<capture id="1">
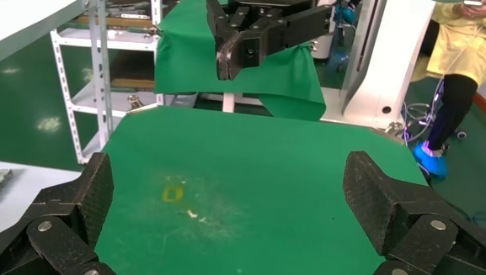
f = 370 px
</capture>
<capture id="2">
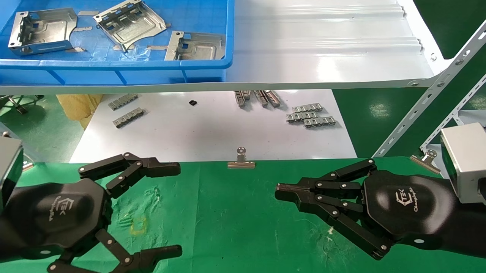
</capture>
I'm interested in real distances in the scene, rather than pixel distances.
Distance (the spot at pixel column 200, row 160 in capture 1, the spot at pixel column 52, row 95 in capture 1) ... 2.21 meters
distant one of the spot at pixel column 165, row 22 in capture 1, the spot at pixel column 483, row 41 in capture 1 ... the spot at pixel column 483, row 41 in capture 1
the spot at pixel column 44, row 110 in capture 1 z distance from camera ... 2.29 meters
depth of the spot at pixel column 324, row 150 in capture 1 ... 0.76 meters
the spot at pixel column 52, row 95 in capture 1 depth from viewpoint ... 2.45 meters
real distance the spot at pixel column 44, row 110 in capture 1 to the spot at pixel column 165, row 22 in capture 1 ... 1.40 meters
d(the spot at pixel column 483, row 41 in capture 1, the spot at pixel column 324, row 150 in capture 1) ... 1.62 meters
